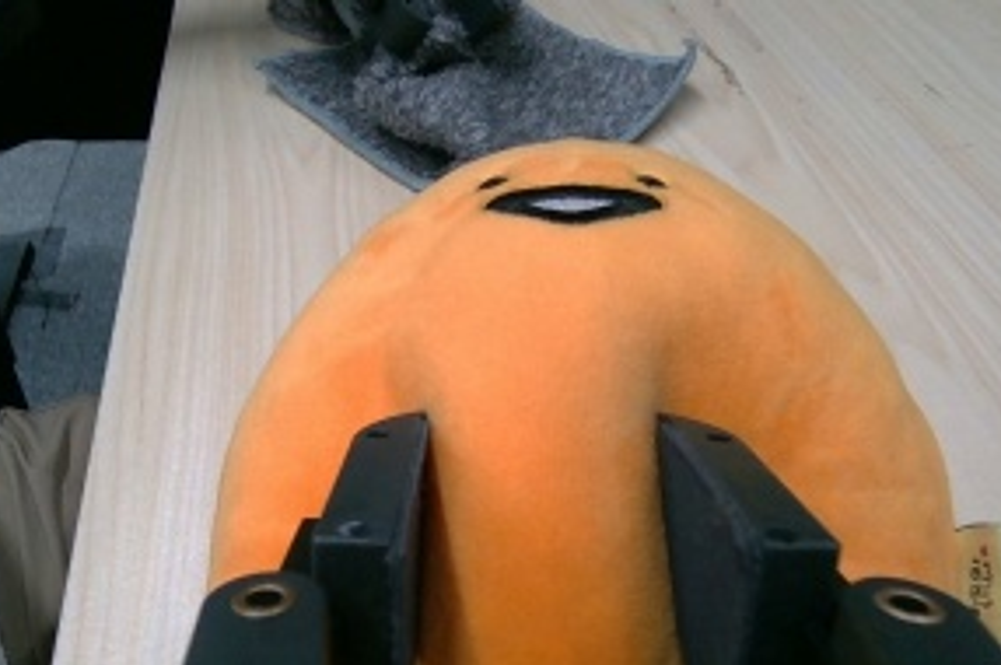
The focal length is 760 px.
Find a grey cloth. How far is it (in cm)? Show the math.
Position in the image: (533, 85)
Opposite edges: (281, 93), (669, 99)
Size in the image = sqrt((669 - 281)^2 + (99 - 93)^2) = 388 px
Physical size ≈ 17.1 cm
Distance from the camera = focal length * physical size / size in the image = 760 * 17.1 / 388 = 33.5 cm
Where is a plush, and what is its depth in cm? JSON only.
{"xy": [582, 292], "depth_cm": 10.3}
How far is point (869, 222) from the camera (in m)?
0.276
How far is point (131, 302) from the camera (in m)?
0.265
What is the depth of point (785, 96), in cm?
33.5
